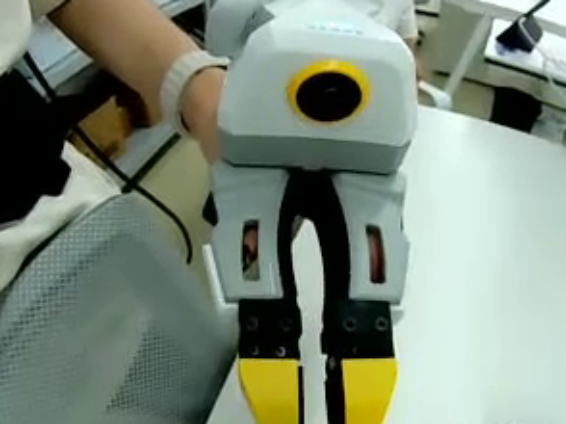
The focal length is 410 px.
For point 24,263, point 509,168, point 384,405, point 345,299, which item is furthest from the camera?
point 509,168

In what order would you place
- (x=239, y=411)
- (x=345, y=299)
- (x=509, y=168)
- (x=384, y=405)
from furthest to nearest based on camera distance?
(x=509, y=168) > (x=239, y=411) > (x=345, y=299) > (x=384, y=405)

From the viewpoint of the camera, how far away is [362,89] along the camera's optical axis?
0.440 feet

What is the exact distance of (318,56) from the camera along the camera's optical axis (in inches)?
4.94

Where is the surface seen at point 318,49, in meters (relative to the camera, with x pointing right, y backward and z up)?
(0.010, -0.125, 0.053)

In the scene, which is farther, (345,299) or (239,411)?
(239,411)

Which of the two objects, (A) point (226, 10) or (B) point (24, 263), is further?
(B) point (24, 263)

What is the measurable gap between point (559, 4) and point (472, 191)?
2.75 meters

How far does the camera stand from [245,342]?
0.14 metres

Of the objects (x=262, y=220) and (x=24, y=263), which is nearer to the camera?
(x=262, y=220)

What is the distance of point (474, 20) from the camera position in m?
1.93

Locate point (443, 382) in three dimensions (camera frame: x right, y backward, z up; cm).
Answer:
(12.9, -28.7, -13.3)

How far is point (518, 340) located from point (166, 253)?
0.31 metres

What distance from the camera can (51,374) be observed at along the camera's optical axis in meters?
0.23

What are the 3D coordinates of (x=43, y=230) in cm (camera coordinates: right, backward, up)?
(-14.9, -22.4, -0.4)

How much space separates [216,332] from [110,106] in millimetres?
1504

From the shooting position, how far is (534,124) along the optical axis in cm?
177.8

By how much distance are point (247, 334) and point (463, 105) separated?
8.402 ft

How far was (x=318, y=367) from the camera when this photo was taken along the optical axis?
30.6 cm

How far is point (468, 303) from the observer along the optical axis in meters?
0.34

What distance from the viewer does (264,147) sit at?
16.0 cm

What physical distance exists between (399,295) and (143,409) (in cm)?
24.2
